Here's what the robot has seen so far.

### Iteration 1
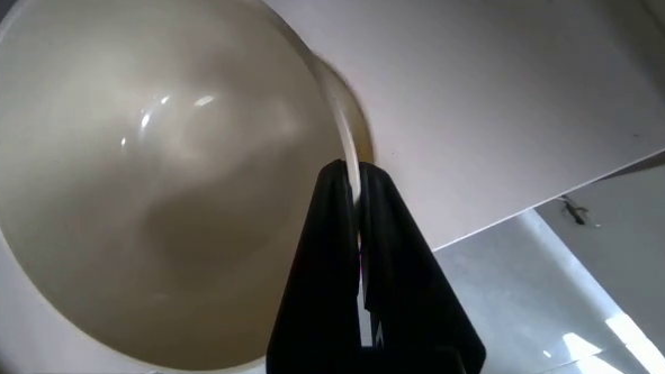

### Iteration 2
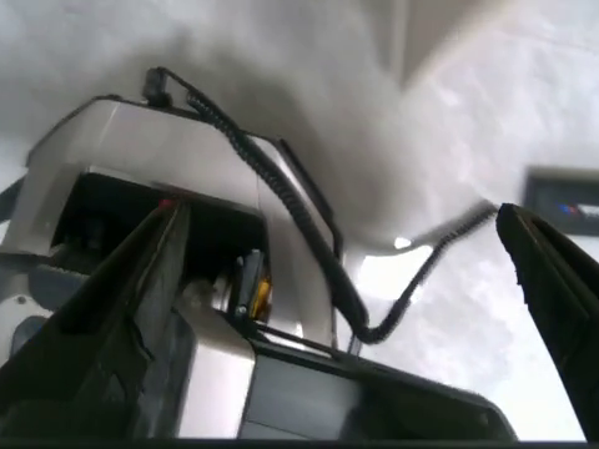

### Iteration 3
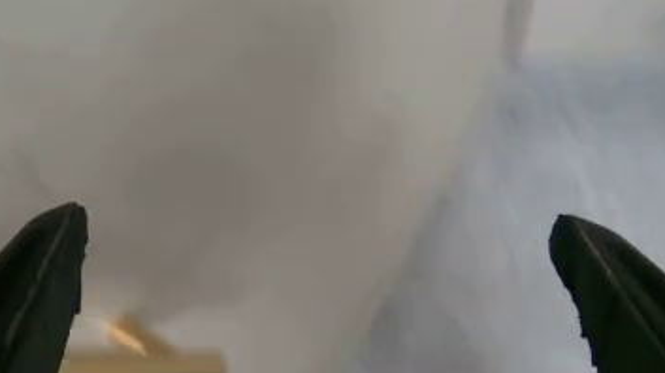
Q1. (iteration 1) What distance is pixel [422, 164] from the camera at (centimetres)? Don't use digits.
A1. Twenty centimetres.


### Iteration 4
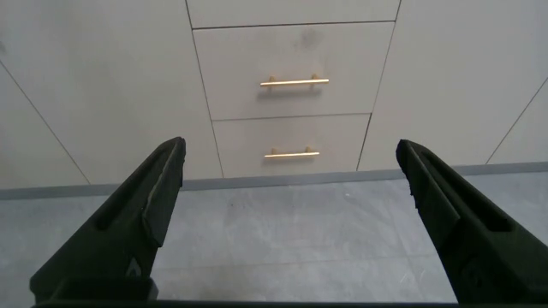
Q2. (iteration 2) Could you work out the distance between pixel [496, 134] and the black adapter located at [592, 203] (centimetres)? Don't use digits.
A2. Twenty centimetres.

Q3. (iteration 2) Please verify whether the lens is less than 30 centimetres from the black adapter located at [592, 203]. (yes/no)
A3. No.

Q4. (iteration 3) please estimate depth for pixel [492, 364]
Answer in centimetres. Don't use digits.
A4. Seventy-three centimetres.

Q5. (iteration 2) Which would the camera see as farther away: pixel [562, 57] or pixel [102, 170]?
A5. Pixel [562, 57].

